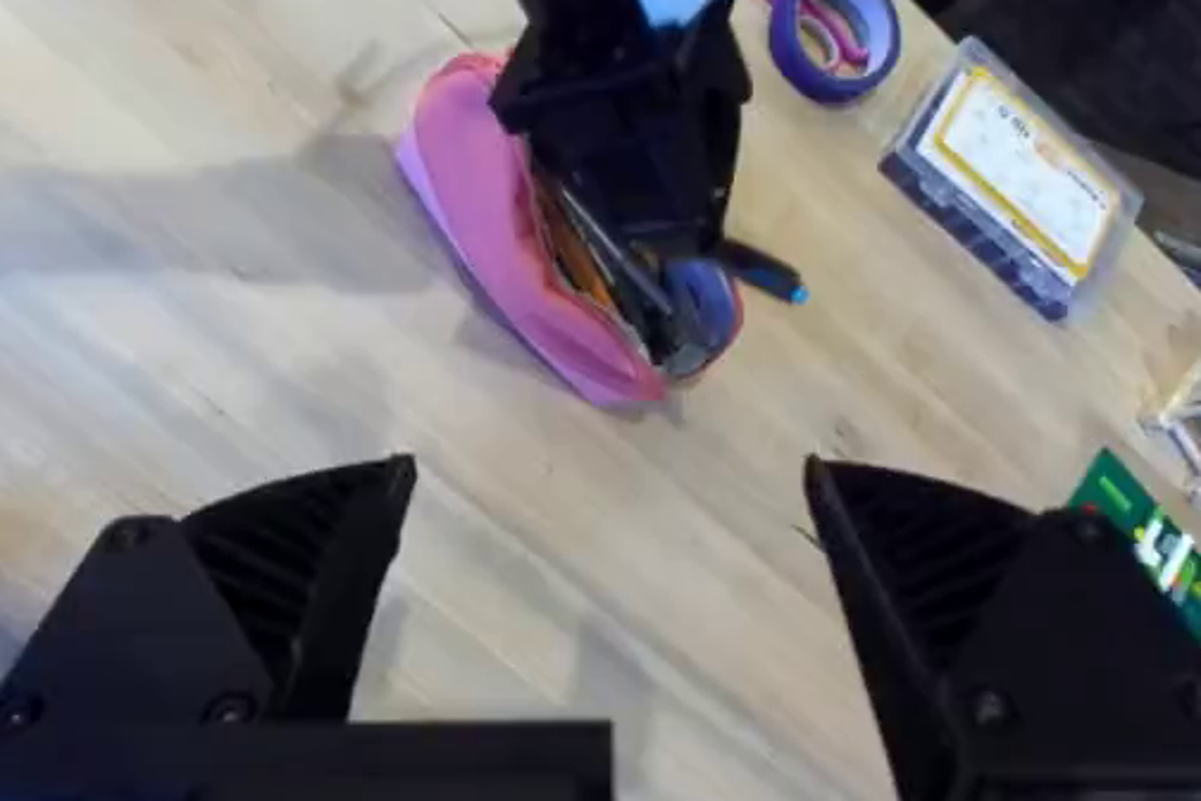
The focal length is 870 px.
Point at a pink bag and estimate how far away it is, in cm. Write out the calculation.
Position in the image: (461, 158)
Edges: (431, 79), (604, 403)
Size in the image = sqrt((604 - 431)^2 + (403 - 79)^2) = 367 px
Physical size ≈ 21.0 cm
Depth = focal length * physical size / size in the image = 870 * 21.0 / 367 = 49.8 cm
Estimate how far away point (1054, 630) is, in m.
0.121
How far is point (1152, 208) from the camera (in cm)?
186.7
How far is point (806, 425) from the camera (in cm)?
58.1
